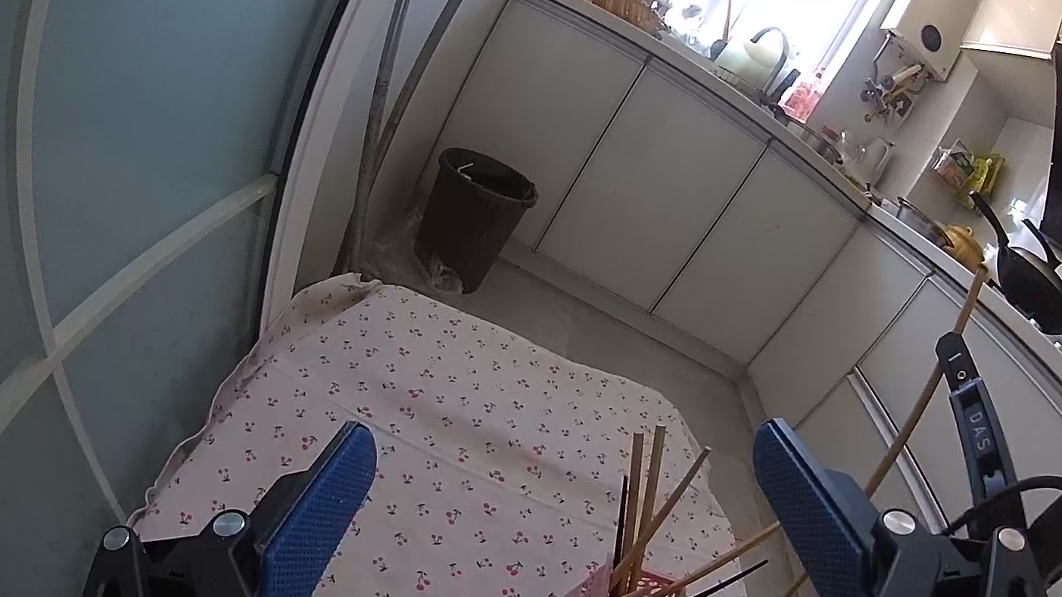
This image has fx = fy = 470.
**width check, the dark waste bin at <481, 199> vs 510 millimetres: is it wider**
no

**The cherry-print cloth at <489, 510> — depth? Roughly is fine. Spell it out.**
four hundred twenty-one millimetres

